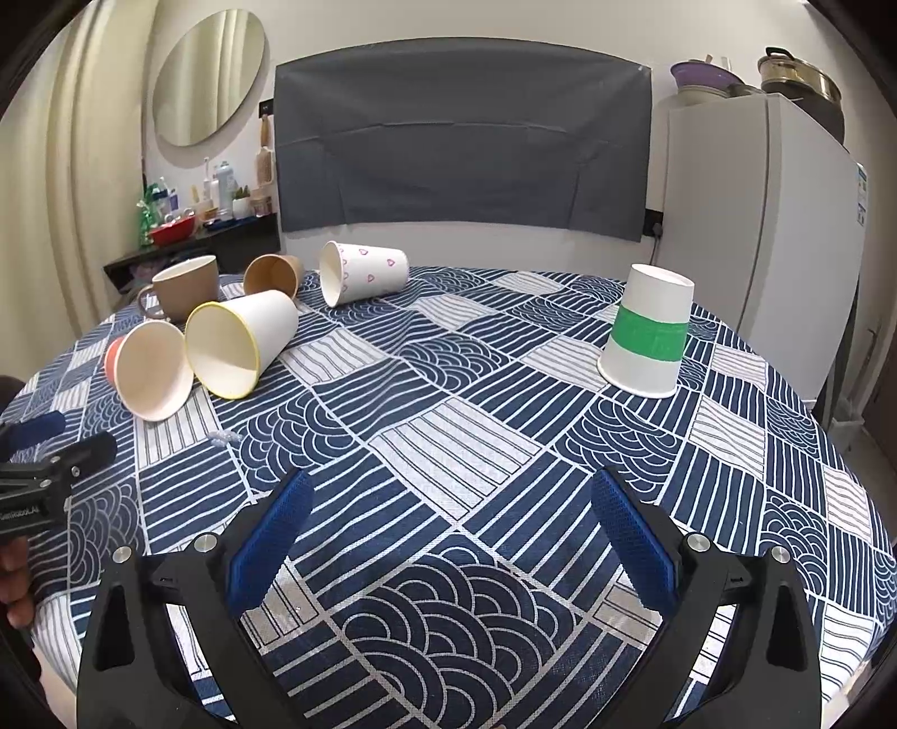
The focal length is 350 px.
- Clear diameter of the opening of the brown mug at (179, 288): 0.08 m
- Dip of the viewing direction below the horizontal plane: 31 deg
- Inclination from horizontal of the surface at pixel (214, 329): 73 deg
